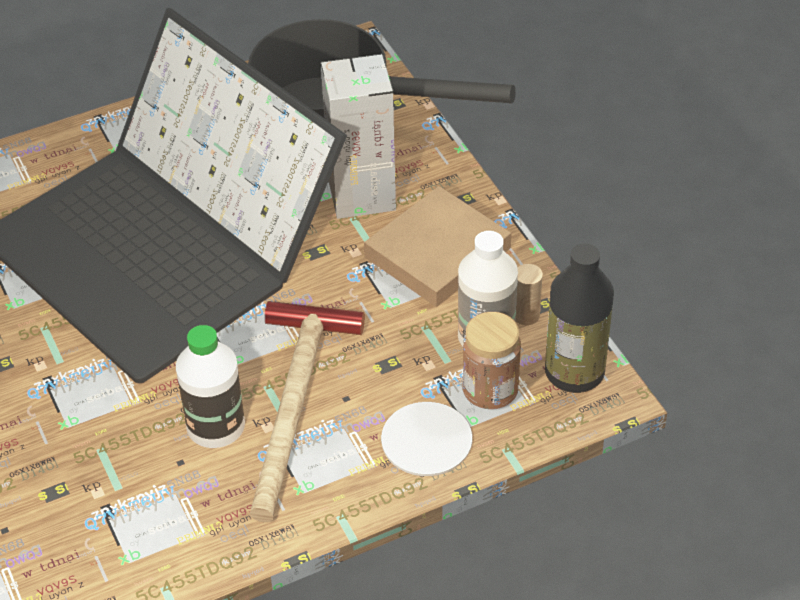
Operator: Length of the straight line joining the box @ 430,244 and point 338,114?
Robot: Around 0.19 m, point to point.
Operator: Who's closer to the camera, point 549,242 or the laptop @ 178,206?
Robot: That would be the laptop @ 178,206.
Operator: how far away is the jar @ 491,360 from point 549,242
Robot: Around 1.54 m, point to point.
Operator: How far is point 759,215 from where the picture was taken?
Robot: Around 3.36 m.
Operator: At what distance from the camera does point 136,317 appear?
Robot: Looks like 1.96 m.
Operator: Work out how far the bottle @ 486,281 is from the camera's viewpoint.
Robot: Roughly 1.84 m from the viewpoint.
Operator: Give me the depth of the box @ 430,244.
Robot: About 2.00 m.
